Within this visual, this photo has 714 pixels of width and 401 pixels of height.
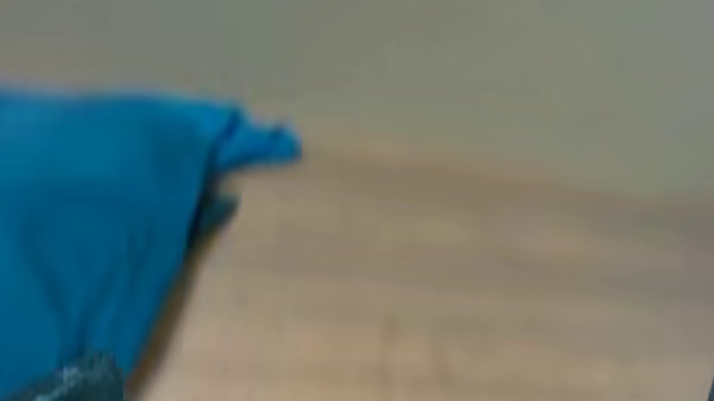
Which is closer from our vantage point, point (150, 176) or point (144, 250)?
point (144, 250)

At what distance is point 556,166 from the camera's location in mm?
656

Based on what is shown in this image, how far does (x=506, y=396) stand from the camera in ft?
1.17

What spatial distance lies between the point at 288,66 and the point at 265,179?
13.0cm

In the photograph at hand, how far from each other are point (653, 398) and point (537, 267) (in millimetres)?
134

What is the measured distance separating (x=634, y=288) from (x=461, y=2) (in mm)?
299

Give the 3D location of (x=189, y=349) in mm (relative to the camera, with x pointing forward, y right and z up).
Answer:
(346, -90, -81)

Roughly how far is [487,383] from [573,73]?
1.199ft

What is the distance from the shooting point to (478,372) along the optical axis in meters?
0.37

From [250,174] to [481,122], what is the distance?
0.818 feet

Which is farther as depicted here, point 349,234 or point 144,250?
point 349,234

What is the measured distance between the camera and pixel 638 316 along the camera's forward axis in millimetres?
448

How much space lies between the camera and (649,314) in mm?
453

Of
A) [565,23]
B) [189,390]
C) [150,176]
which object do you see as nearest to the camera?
[189,390]

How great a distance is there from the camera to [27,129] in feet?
1.38

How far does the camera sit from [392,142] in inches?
24.64

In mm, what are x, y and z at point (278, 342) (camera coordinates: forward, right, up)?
(363, -44, -82)

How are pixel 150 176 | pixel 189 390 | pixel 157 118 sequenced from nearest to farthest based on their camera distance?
pixel 189 390 < pixel 150 176 < pixel 157 118

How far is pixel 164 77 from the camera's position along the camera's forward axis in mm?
586

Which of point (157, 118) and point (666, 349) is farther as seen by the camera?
point (157, 118)

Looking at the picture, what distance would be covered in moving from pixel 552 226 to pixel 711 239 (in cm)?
18.5

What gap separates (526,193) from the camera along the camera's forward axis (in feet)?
1.93

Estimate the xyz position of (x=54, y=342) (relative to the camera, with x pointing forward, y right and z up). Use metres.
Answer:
(0.291, -0.135, -0.063)
